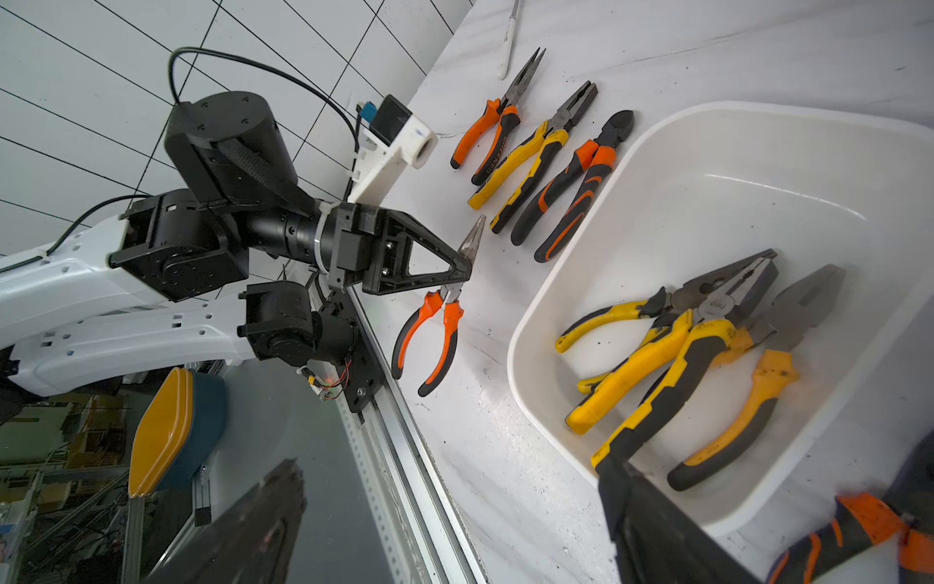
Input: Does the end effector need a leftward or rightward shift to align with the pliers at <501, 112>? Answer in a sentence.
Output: That's right.
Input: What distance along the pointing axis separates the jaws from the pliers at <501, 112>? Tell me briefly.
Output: 41.9 cm forward.
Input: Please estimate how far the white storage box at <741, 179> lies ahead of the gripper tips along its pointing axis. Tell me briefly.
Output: Something like 20.5 cm.
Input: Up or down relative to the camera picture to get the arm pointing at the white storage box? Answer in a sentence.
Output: Camera frame says up.
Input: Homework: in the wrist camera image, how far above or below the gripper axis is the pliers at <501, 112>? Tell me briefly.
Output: Target offset 9.3 cm up.
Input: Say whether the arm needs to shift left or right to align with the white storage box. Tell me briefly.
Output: Right, no doubt.
